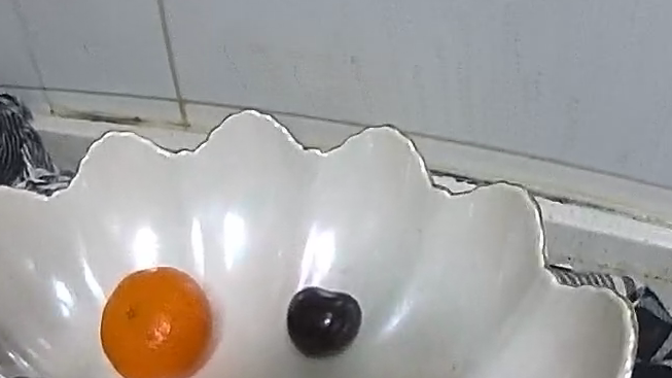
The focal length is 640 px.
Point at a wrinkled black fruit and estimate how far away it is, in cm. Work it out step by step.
Pixel: (322, 320)
Edge pixels: (287, 322), (360, 322)
Apparent size = 360 - 287 = 73 px
Physical size: about 2.9 cm
Depth = focal length * physical size / apparent size = 640 * 2.9 / 73 = 25.4 cm
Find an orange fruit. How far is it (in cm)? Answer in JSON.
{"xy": [156, 315], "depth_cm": 22.7}
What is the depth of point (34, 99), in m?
0.34
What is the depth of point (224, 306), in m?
0.27
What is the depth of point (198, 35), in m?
0.27
